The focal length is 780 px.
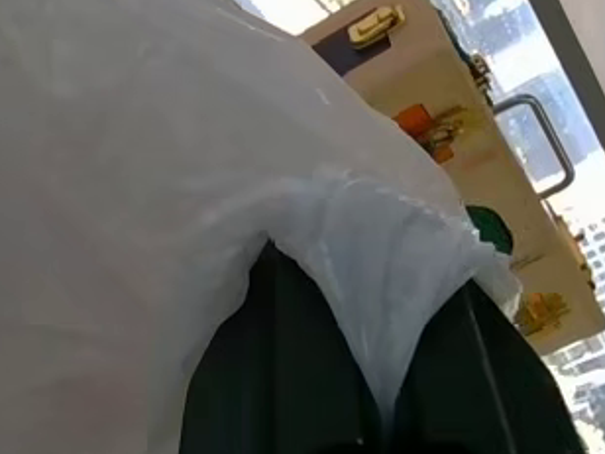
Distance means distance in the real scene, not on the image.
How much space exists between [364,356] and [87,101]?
58 mm

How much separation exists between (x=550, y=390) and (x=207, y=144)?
0.050 metres

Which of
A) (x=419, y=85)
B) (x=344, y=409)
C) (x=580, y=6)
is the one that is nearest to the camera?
(x=344, y=409)

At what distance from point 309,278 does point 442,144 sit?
44.3cm

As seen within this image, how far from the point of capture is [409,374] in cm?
6.9

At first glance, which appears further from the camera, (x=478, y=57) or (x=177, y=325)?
(x=478, y=57)

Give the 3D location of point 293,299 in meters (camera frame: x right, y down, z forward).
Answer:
(-0.001, 0.007, 0.073)

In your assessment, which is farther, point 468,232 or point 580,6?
point 580,6

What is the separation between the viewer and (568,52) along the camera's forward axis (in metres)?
0.884

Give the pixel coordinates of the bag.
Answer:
[0,285]

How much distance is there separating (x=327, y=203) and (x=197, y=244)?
0.052 feet

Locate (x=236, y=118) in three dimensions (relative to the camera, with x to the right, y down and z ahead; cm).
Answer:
(-0.8, -1.4, 9.7)

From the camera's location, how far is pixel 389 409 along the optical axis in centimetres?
6.9

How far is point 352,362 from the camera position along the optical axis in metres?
0.069

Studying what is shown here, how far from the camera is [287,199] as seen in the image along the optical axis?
8.2 centimetres

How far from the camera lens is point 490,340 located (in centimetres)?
7.0

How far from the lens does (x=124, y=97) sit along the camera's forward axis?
104 millimetres

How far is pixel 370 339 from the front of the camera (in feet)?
0.233
